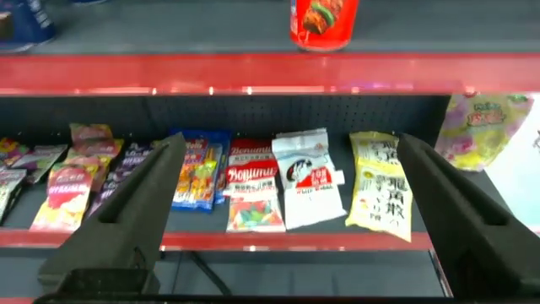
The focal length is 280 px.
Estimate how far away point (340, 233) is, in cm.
59.4
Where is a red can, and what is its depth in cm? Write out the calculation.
Location: (321, 17)
Endpoints: (290, 25), (353, 25)
Size in the image = 353 − 290 = 63 px
True size ≈ 6.2 cm
Depth = focal length × true size ÷ size in the image = 280 × 6.2 ÷ 63 = 27.6 cm
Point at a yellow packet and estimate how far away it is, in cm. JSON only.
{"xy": [381, 209], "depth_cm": 60.1}
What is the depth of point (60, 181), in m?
0.664
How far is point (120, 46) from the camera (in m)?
0.300
